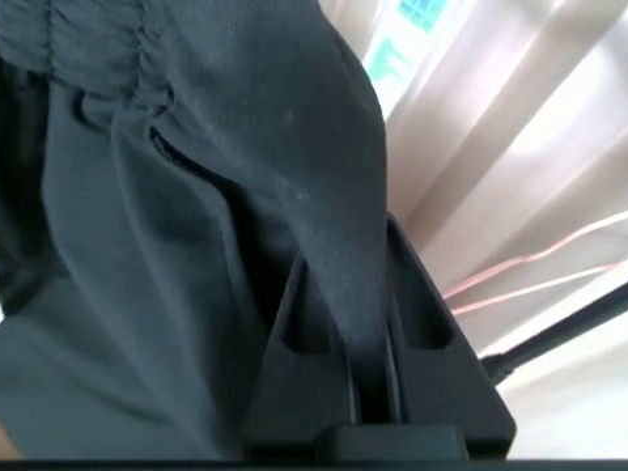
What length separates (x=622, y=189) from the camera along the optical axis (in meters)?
0.510

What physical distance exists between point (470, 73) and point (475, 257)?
0.295 metres

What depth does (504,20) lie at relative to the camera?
527 millimetres

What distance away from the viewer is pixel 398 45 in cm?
64.4

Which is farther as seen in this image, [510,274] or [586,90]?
[510,274]

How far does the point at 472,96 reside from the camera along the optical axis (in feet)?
1.973

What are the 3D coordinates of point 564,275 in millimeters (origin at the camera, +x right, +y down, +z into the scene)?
(349, 56, 576)

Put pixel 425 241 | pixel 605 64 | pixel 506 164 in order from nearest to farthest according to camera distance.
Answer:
pixel 605 64
pixel 506 164
pixel 425 241

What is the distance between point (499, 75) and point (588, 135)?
5.51 inches

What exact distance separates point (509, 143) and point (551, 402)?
0.454 metres

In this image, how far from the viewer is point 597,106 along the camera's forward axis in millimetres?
494

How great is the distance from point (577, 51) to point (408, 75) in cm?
23.4

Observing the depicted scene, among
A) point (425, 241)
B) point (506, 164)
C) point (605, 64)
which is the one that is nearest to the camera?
point (605, 64)

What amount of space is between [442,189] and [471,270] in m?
0.154

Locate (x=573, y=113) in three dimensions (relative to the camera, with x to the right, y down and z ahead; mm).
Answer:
(322, -152, 511)

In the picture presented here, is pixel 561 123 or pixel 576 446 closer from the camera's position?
pixel 561 123

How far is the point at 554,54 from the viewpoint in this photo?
0.504m

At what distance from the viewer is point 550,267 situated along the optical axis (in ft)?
1.960

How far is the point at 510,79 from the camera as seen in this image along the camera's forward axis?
559mm

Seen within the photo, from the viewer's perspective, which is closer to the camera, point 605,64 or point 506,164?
point 605,64

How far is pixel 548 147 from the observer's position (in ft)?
1.794

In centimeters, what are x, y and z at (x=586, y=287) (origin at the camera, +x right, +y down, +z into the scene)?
(36.1, 6.9, 54.7)

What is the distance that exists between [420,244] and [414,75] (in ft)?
0.959
